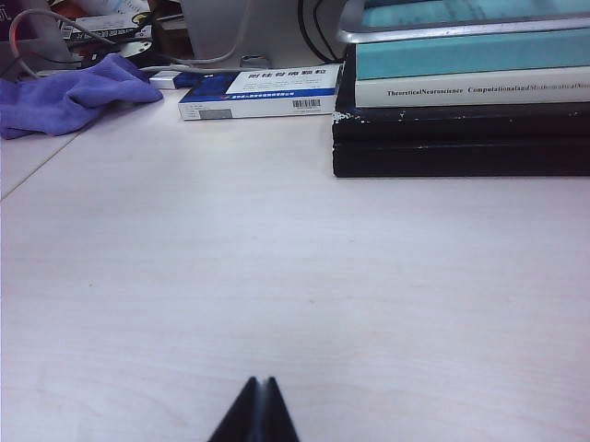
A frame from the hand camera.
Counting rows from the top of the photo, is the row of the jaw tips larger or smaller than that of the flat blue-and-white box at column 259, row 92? Larger.
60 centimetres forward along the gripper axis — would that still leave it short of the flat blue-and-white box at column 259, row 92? No.
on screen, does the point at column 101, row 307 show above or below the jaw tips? Above.
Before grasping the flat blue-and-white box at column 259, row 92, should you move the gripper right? No.
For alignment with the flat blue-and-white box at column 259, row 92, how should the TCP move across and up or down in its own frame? 4.8 centimetres left / 4.8 centimetres down.
